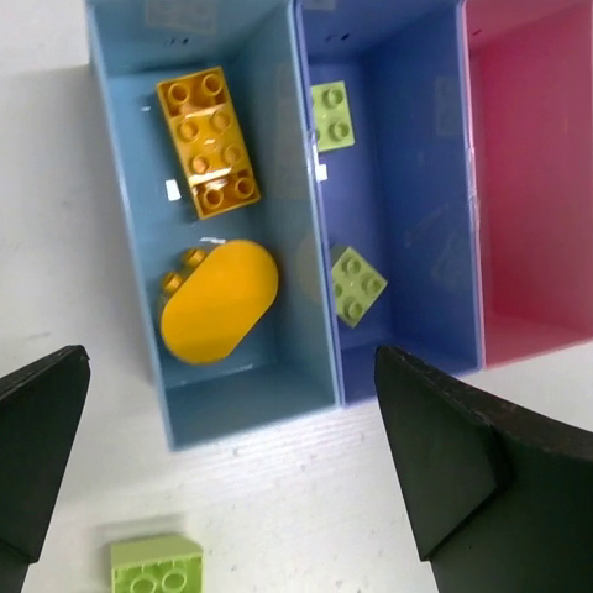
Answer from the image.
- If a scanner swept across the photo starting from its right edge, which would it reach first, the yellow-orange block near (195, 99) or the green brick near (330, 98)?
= the green brick
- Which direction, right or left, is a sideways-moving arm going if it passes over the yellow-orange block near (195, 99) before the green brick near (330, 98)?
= right
